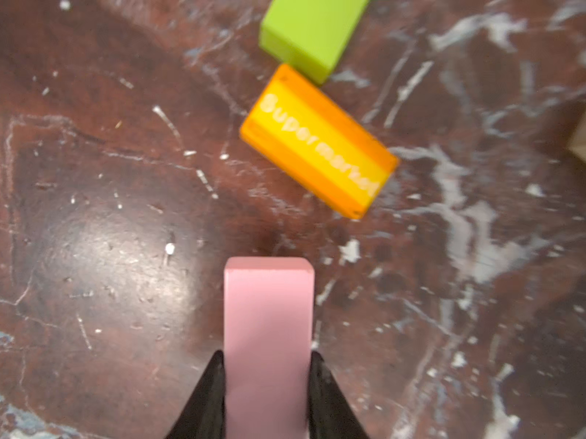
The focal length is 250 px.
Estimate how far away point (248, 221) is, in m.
0.11
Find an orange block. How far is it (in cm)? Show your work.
Pixel: (295, 127)
Edge pixels: (260, 98), (379, 190)
Size in pixels = √((379 − 260)² + (190 − 98)²) = 150 px
Real size ≈ 5.8 cm
Distance = focal length × real size / size in pixels = 250 × 5.8 / 150 = 9.7 cm
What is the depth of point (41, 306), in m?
0.11
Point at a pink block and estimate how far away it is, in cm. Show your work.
Pixel: (269, 285)
Edge pixels: (223, 347), (310, 348)
Size in pixels = √((310 − 223)² + (348 − 347)²) = 87 px
Real size ≈ 2.9 cm
Distance = focal length × real size / size in pixels = 250 × 2.9 / 87 = 8.3 cm
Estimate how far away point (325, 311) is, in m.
0.12
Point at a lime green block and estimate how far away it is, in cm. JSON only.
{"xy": [305, 28], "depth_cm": 9.1}
